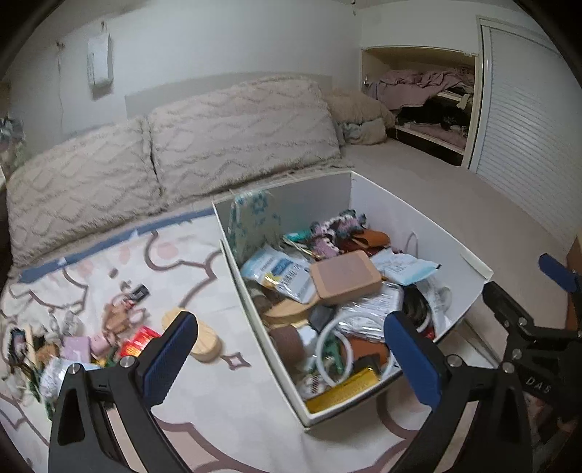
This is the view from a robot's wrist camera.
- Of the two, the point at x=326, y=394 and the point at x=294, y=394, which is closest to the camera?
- Looks like the point at x=294, y=394.
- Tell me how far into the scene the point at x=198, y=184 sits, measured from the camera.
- Around 61.1 cm.
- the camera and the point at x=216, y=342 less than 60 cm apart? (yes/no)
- Yes
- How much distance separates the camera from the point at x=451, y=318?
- That's 25.6 cm.
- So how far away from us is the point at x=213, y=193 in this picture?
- Looks like 62.8 cm.
